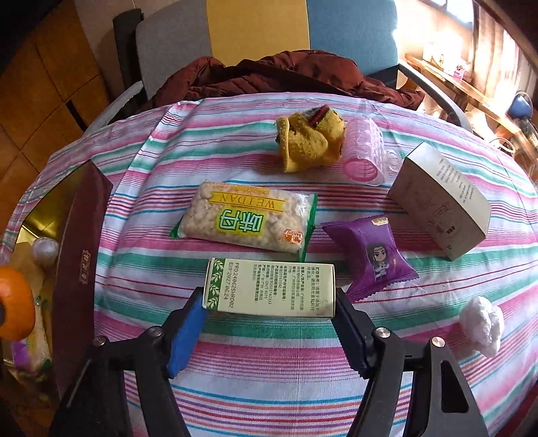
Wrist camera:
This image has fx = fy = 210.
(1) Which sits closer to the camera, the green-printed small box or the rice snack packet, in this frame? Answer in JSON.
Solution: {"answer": "green-printed small box"}
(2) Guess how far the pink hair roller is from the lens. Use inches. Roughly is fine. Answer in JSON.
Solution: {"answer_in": 6}
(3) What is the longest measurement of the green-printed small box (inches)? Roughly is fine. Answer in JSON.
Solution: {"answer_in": 3}
